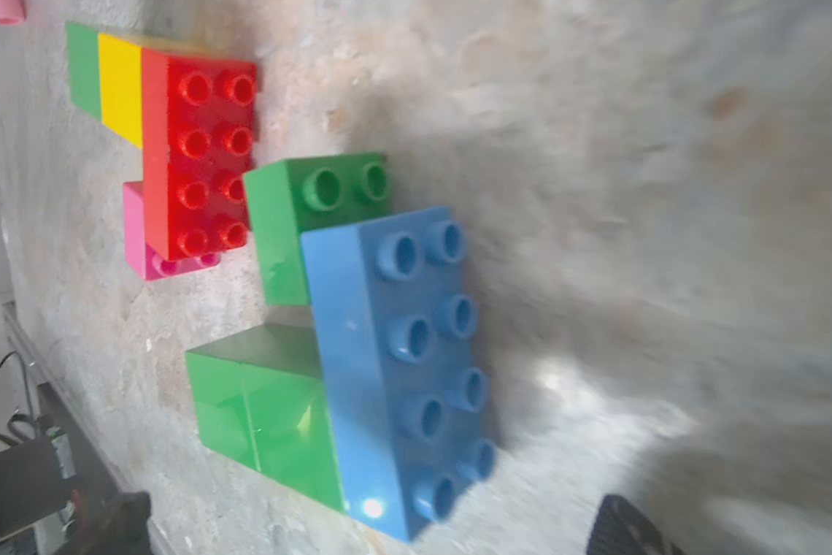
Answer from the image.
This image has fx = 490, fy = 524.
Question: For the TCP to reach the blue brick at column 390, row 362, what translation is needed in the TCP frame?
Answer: Right: 0.1 inches / up: 0.9 inches / forward: 0.5 inches.

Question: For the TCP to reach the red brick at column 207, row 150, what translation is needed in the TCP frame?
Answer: Left: 2.1 inches / up: 1.5 inches / forward: 3.7 inches.

